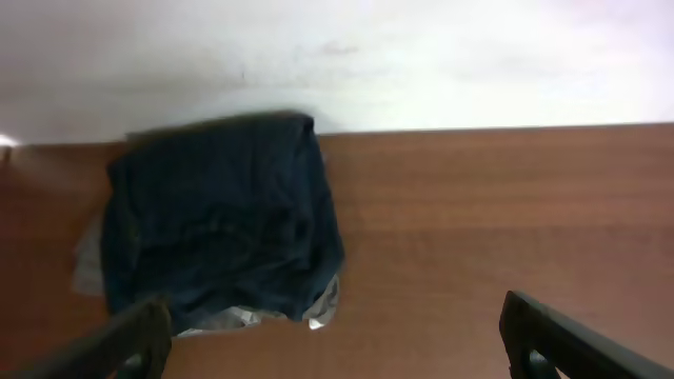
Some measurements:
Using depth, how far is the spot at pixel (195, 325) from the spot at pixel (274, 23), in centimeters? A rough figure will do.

34 centimeters

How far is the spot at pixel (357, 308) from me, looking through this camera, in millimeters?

428 millimeters

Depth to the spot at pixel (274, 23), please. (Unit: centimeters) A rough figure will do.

31 centimeters

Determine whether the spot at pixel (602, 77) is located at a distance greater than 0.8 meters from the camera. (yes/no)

no

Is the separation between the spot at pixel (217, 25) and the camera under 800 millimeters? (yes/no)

yes

